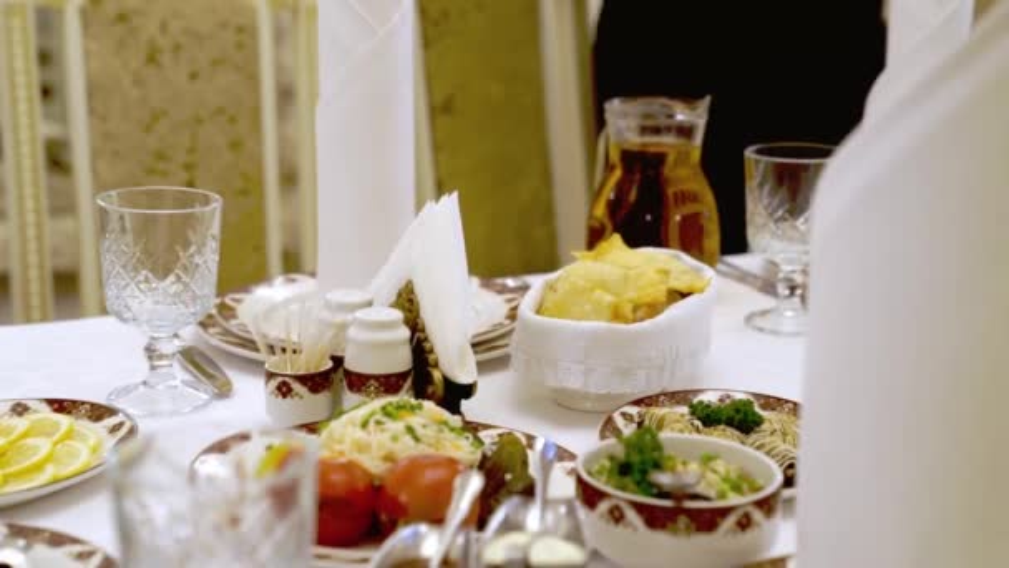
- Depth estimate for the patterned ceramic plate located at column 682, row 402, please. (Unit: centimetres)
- About 136.2cm.
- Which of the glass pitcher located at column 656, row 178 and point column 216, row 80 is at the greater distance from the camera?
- Point column 216, row 80, it's more distant.
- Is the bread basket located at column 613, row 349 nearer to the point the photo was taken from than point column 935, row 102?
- Nope
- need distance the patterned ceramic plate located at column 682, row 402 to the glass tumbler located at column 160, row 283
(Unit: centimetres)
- About 40.1cm, straight-line.
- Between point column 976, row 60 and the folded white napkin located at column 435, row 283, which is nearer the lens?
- Point column 976, row 60, I think.
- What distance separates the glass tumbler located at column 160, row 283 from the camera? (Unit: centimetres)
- 141.6cm or so.
